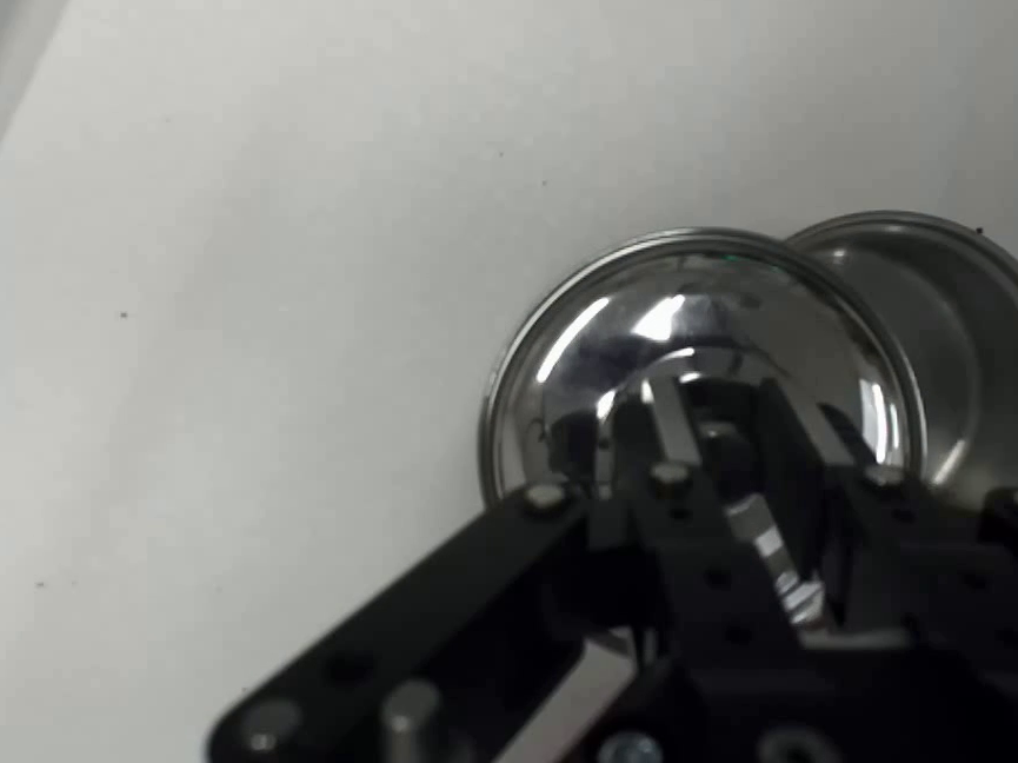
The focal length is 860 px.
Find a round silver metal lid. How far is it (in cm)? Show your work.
Location: (699, 305)
Edges: (495, 373), (893, 343)
Apparent span = √((893 − 495)² + (373 − 343)²) = 399 px
Actual span ≈ 9.4 cm
Depth = focal length × actual span ÷ apparent span = 860 × 9.4 ÷ 399 = 20.3 cm
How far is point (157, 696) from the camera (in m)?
0.26
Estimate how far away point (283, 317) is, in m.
0.26
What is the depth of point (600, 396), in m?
0.20
